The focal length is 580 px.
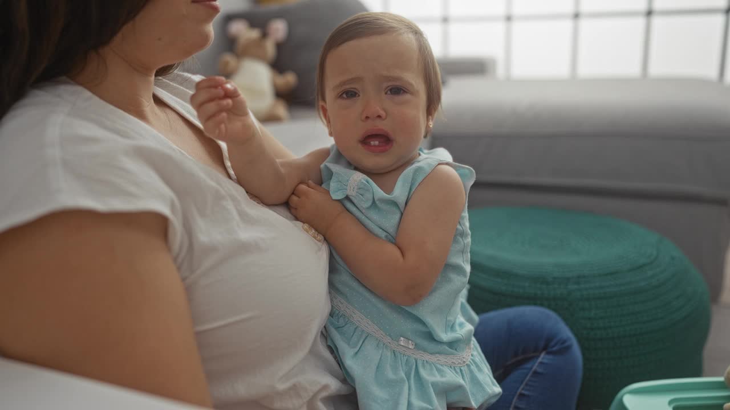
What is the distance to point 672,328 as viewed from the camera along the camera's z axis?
145 cm

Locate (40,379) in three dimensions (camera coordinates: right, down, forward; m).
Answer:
(-0.28, 0.15, 0.50)

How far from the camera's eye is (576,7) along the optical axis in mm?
4262

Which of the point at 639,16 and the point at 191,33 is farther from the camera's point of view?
the point at 639,16

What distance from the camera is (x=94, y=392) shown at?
1.58 feet

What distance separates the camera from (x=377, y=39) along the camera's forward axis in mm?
853

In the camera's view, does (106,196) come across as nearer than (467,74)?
Yes

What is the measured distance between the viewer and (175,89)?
36.6 inches

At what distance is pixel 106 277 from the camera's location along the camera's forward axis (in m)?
0.53

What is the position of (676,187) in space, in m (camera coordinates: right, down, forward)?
(1.14, -0.06, 2.12)

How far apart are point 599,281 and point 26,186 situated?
1.31 metres

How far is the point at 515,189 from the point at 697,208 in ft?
2.14

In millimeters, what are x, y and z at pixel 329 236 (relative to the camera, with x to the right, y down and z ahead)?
(-50, 44, 823)

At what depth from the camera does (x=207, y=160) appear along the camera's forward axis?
0.79m

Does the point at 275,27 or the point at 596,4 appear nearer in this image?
the point at 275,27

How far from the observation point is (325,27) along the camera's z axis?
2.65m

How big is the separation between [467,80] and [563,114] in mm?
1026

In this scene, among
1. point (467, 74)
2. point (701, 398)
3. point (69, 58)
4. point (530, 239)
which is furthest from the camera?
point (467, 74)

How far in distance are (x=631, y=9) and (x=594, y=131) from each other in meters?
2.51

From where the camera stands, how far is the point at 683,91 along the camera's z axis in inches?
89.3

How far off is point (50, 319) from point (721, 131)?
2.22 meters

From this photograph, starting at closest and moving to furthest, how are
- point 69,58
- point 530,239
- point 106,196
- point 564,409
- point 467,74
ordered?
1. point 106,196
2. point 69,58
3. point 564,409
4. point 530,239
5. point 467,74

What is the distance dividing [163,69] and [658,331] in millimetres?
1283
